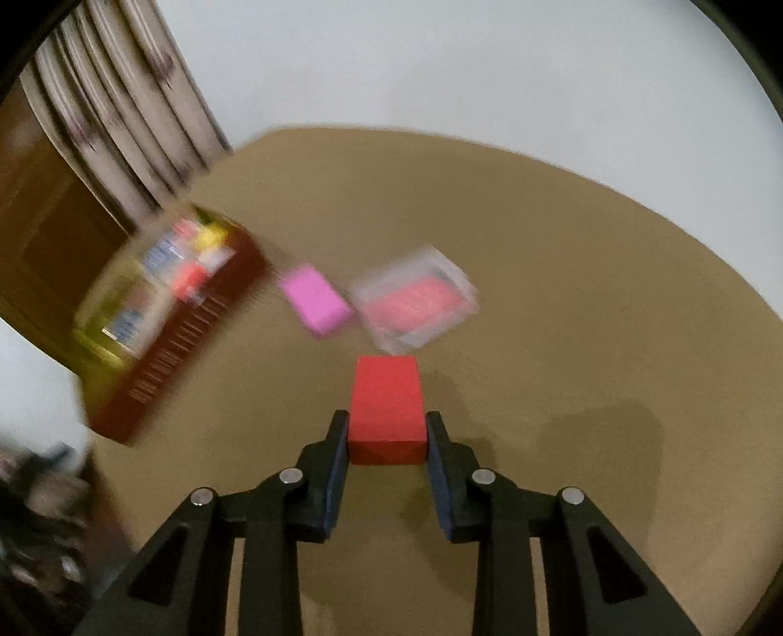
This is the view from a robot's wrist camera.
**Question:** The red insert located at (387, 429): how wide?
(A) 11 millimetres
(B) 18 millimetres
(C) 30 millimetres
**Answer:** (C)

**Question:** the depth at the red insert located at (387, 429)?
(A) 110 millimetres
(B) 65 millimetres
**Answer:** (A)

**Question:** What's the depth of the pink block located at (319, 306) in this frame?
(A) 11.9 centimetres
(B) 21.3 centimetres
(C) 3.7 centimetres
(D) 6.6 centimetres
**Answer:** (B)

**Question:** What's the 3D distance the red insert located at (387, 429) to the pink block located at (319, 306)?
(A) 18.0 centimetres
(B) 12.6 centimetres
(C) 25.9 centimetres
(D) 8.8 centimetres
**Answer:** (B)

